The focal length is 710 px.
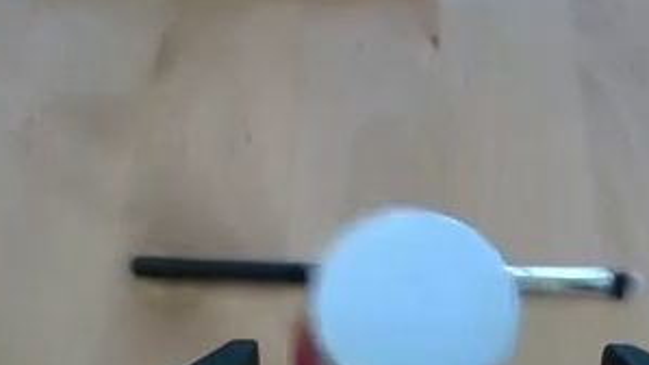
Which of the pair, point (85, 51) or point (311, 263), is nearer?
point (311, 263)

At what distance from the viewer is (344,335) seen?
0.287ft

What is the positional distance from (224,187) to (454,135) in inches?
2.89

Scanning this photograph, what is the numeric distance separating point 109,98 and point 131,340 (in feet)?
0.263

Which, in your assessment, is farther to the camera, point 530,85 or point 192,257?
point 530,85

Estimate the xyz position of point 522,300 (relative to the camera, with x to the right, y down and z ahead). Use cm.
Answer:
(5.6, 3.4, 19.5)

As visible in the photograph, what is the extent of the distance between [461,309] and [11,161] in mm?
169

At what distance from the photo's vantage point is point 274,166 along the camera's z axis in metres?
0.216

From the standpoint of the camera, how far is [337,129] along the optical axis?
8.77 inches

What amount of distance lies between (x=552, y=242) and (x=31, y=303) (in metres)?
0.148

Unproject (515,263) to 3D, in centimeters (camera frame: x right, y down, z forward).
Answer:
(5.6, 2.4, 20.0)

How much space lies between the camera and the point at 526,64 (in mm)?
238

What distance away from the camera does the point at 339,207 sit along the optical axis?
209 mm

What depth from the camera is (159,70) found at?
233mm

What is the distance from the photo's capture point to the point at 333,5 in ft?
0.818

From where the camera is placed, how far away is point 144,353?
18.6cm

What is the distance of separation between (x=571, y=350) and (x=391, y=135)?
3.32 inches

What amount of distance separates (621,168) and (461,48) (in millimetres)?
66

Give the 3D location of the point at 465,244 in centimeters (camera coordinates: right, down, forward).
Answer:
(1.9, 0.8, 9.4)

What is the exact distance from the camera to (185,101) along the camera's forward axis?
227 mm
